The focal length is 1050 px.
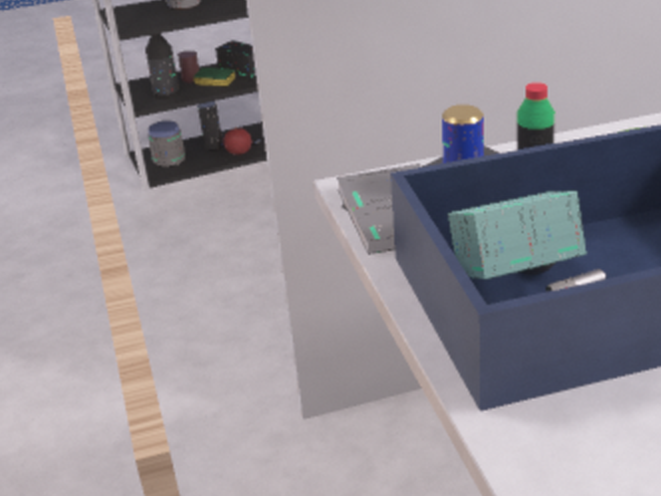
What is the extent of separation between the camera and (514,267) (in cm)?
110.5

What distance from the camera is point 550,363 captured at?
3.375ft

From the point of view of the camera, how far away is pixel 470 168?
1.233 meters

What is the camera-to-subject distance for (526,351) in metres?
1.013

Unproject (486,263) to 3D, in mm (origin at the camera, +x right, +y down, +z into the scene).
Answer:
(164, 17, 1093)

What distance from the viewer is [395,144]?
5.946 feet

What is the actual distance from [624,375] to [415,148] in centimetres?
83.8

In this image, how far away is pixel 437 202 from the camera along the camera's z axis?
124.6 cm

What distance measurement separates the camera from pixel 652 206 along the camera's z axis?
1.326 m

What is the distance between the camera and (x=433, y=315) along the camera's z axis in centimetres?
115.5

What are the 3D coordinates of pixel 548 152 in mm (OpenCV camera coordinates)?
(262, -116, 1247)

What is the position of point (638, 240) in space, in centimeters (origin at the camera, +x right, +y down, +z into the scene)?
(38.2, -1.0, 127.3)

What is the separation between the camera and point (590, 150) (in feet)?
4.132

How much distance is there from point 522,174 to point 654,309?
0.289 metres
